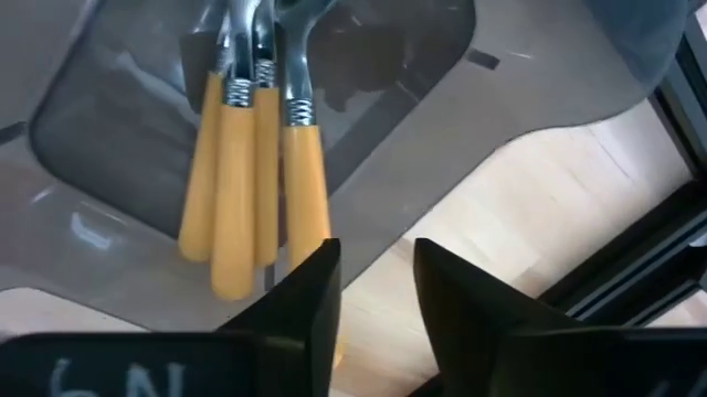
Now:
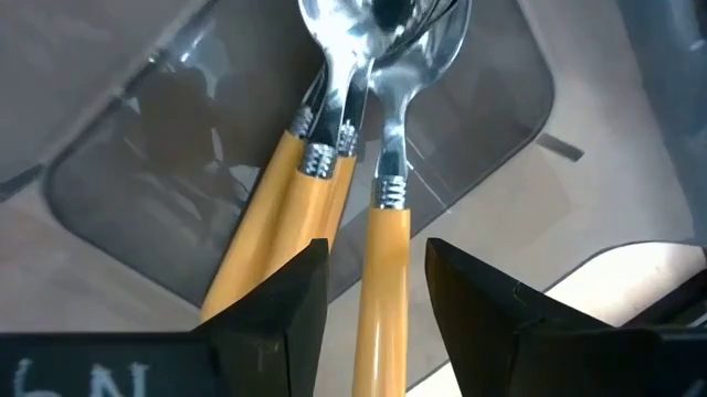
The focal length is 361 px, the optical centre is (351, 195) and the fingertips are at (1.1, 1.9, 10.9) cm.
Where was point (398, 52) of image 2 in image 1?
out of view
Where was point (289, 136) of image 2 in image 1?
[212, 74]
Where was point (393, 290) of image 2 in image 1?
[311, 194]
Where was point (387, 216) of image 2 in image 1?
[298, 132]
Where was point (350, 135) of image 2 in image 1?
[267, 66]
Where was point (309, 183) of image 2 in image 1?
[236, 113]
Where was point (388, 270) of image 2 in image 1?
[304, 179]
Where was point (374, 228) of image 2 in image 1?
[287, 142]
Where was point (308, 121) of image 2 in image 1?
[225, 59]
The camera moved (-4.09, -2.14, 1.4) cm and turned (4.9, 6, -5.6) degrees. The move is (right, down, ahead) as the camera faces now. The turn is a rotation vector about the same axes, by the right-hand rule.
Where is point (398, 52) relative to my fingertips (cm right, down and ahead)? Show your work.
Same point in image 1: out of view, so can't triangulate
Depth by eye ≈ 11.4 cm
Right of the camera = (x - centre x) · depth / focal length = (398 - 351) · 11.4 / 361 = 1.5 cm
Down from the camera = (y - centre y) · depth / focal length = (52 - 195) · 11.4 / 361 = -4.5 cm
From the fingertips = (right, down, depth) - fingertips = (1.5, -4.5, 11.4) - (1.1, 1.9, 10.9) = (0.4, -6.4, 0.5) cm
Is that point where the fingertips would close? no
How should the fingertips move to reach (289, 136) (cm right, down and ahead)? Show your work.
Same point in image 1: (212, 74)
Lens distortion: small
With the camera's turn undone = (212, 74) rotated by (-4.9, -6, 5.6) degrees = (183, 88)
Shift in x = 183 - 289 = -106 px
Pixels from centre = 183 - 351 = -168 px
Depth = (focal length · move right - pixels from centre · move ahead) / shift = (361 · (-4.09) - (-168) · 1.4) / (-106) = (-1476.49 - (-235.2)) / (-106) = -1241.29 / (-106) = 11.7 cm
Right of the camera = (x - centre x) · depth / focal length = (289 - 351) · 11.7 / 361 = -2.0 cm
Down from the camera = (y - centre y) · depth / focal length = (136 - 195) · 11.7 / 361 = -1.9 cm
From the fingertips = (right, down, depth) - fingertips = (-2.0, -1.9, 11.7) - (1.1, 1.9, 10.9) = (-3.1, -3.8, 0.8) cm
Is that point where the fingertips would close? no
